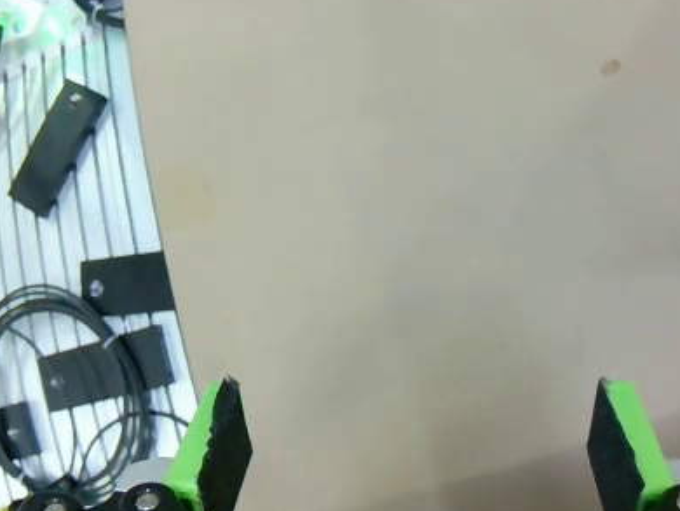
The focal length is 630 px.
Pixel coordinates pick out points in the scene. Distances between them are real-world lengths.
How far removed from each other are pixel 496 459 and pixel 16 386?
1.694 ft

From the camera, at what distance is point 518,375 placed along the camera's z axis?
0.406m

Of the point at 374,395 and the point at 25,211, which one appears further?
the point at 25,211

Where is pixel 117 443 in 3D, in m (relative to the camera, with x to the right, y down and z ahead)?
(-0.226, 0.192, 0.598)

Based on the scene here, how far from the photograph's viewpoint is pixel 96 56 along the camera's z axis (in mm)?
675

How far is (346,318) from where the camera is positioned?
433 mm

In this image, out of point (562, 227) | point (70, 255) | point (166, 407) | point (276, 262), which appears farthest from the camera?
point (70, 255)

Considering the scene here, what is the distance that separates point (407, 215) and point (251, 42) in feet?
0.608

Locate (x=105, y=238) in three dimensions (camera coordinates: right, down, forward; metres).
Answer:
(-0.248, -0.016, 0.639)

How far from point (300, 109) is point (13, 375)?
0.451 m

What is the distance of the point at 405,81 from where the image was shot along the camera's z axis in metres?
0.447

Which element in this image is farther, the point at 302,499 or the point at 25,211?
the point at 25,211

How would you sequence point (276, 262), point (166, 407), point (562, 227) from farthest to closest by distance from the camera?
point (166, 407), point (276, 262), point (562, 227)

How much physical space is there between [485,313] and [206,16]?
12.60 inches

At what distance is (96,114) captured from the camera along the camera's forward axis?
652 millimetres

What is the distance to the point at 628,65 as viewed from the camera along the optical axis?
0.417 metres

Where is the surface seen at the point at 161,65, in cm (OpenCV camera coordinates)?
(-14.7, -15.3, 48.7)

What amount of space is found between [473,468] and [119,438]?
1.215ft

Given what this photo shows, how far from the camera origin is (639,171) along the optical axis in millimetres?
407

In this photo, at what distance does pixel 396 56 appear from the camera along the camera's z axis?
45.0 cm

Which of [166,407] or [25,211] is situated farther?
[25,211]

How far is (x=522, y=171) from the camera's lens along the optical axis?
0.423 metres

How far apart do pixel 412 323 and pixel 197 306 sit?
0.508 feet
